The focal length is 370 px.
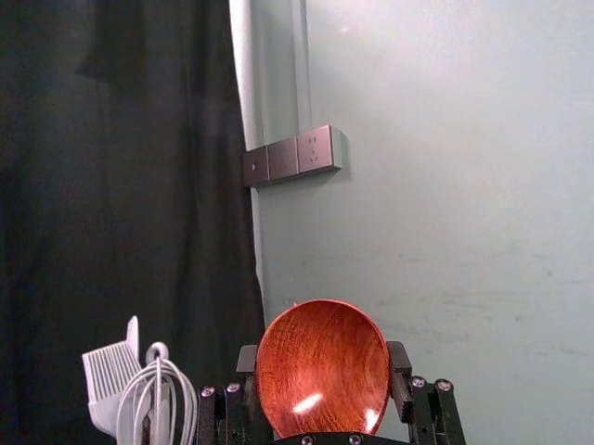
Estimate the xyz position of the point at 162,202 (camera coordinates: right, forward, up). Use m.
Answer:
(-0.302, 0.826, 0.047)

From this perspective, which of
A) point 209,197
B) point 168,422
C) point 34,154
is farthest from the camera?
point 209,197

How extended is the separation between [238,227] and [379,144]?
389 millimetres

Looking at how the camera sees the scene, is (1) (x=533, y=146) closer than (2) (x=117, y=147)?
Yes

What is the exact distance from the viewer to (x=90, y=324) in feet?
2.39

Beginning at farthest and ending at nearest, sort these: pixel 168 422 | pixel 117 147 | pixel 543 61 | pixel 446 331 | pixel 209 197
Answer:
pixel 209 197, pixel 117 147, pixel 446 331, pixel 543 61, pixel 168 422

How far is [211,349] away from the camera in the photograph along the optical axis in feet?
2.81

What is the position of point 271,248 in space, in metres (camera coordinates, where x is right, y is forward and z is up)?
(-0.061, 0.902, -0.063)

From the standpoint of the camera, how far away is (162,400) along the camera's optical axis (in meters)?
0.23

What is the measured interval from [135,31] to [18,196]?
44.0 cm

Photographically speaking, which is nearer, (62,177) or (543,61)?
(543,61)

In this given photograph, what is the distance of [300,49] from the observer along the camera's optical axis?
86.0cm

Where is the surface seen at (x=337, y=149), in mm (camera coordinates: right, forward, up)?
(86, 765, 154)

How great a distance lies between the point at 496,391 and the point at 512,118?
1.459 ft

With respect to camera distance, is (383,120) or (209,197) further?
(209,197)

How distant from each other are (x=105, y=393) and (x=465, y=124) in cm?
63.5

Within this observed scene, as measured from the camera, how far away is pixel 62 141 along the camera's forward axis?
72.0 centimetres

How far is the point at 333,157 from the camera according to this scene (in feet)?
2.46

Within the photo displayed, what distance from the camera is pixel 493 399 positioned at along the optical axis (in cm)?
59.3

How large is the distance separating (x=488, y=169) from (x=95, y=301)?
77.9 cm

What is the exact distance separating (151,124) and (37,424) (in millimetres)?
633

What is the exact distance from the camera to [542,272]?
1.812 ft

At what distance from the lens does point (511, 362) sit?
0.58 m
